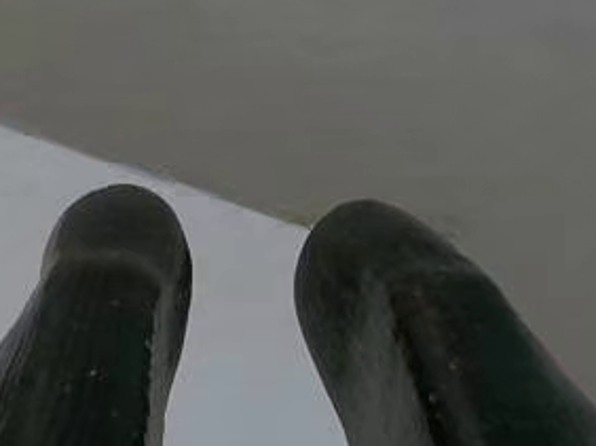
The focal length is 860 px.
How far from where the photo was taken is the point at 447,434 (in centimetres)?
6.6

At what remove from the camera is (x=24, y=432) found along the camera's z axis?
6.0cm

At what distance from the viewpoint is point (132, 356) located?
0.221 ft

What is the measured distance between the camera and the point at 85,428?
6.1cm

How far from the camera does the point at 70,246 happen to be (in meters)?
0.080

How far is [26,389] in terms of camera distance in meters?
0.063

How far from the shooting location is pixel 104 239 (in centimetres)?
8.0

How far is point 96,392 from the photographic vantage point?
0.063 metres

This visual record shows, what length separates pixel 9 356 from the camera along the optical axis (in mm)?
67
